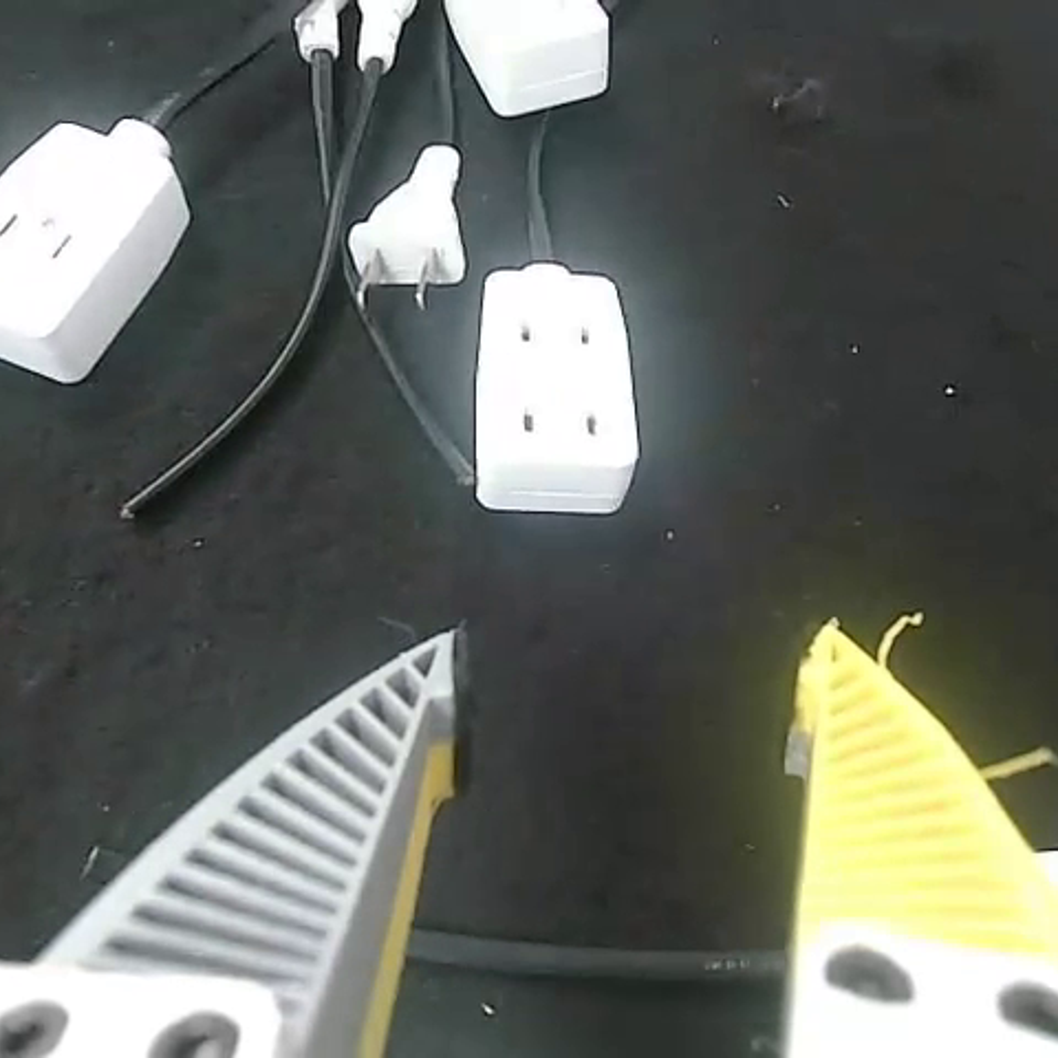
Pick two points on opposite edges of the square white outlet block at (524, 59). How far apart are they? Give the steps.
Real size ≈ 3.6 cm
Endpoints: (463, 59), (609, 59)
Size in the image = 609 - 463 = 146 px
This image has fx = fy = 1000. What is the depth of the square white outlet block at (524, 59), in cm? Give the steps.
Depth = focal length * real size / size in the image = 1000 * 3.6 / 146 = 24.7 cm
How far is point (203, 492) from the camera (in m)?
0.197
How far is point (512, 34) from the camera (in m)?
0.242
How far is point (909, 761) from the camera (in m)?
0.100
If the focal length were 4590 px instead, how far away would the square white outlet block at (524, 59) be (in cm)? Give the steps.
Depth = focal length * real size / size in the image = 4590 * 3.6 / 146 = 113.2 cm
